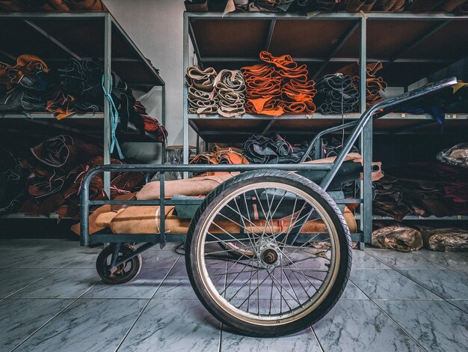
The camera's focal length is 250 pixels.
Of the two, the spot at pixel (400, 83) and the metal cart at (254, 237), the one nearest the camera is the metal cart at (254, 237).
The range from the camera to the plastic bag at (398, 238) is 5.3 feet.
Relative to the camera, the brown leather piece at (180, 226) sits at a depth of 3.1 feet.
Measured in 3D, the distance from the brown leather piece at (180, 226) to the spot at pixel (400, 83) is 8.2 feet.
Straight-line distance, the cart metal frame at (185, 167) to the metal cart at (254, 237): 1.2 feet.
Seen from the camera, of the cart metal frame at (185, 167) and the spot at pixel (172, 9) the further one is the spot at pixel (172, 9).
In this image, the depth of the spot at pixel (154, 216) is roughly 3.1 feet.
